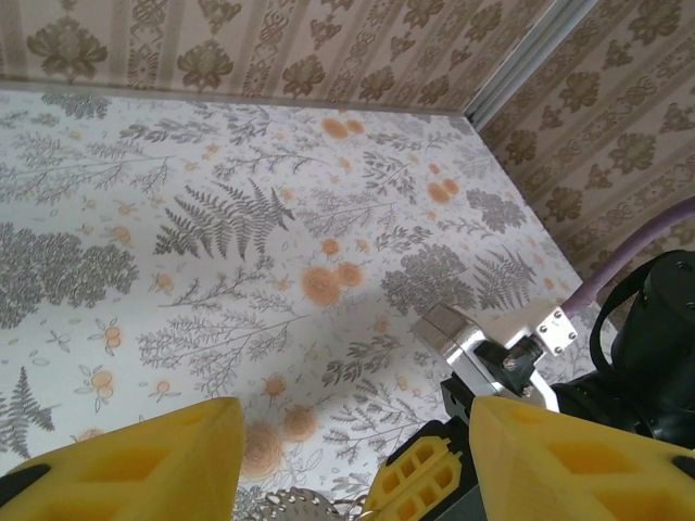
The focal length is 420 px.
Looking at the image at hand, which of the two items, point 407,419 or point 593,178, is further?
point 593,178

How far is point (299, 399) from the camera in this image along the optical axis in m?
0.372

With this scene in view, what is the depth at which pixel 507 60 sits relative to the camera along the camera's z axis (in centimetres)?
78.7

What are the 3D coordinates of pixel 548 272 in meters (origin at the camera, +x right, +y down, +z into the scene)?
(0.314, 0.019, 0.669)

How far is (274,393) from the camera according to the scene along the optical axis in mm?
365

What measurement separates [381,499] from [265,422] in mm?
157

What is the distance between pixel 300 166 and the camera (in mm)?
532

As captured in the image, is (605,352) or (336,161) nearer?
(336,161)

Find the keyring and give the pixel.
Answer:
[299, 504]

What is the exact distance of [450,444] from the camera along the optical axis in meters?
0.221

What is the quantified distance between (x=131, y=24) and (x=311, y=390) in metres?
0.414

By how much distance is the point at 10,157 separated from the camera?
0.366 meters

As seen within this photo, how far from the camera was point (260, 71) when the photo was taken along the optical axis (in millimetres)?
559

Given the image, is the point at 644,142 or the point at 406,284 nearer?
the point at 406,284

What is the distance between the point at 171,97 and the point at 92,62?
3.29 inches

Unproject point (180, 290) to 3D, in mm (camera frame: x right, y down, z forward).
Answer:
(-152, 26, 375)

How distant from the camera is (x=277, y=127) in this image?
55.1 cm

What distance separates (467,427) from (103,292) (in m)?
0.297
